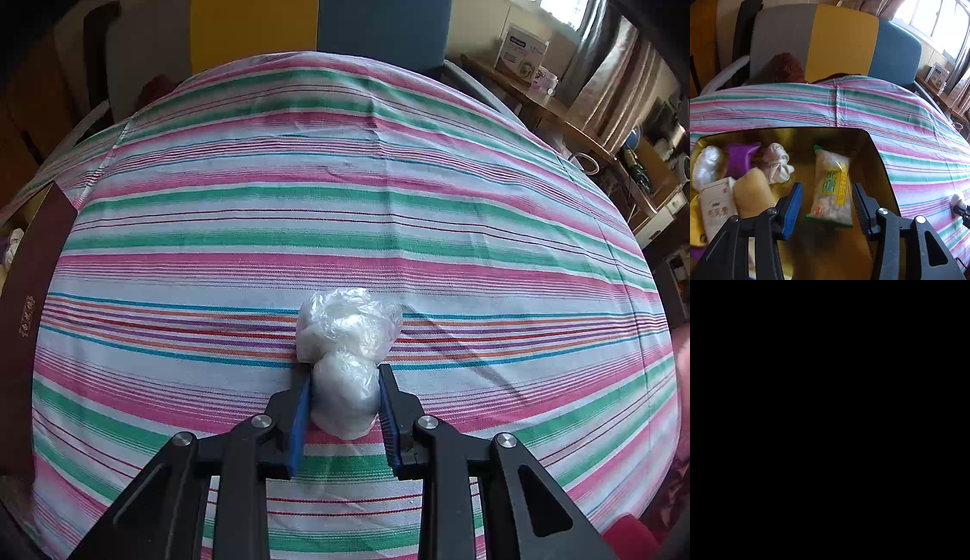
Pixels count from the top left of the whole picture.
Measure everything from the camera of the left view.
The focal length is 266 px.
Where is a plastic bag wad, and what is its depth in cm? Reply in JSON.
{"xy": [345, 344], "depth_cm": 11.0}
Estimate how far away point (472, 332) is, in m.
0.150
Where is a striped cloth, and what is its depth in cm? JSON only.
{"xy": [345, 194], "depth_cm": 18.7}
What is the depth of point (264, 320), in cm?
14.2
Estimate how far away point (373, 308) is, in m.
0.122
